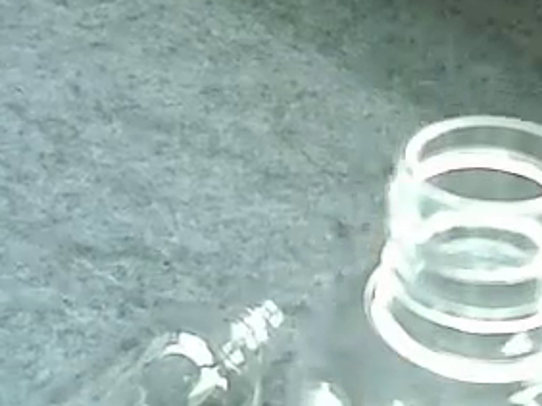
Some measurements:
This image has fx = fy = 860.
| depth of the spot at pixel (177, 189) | 29 cm |
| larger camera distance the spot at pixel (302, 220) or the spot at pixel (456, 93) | The spot at pixel (456, 93) |
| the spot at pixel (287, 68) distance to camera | 35 cm |
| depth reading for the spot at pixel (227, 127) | 32 cm |
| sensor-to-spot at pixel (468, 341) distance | 10 cm |
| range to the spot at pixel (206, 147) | 31 cm |
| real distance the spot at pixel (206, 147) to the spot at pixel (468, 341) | 22 cm |
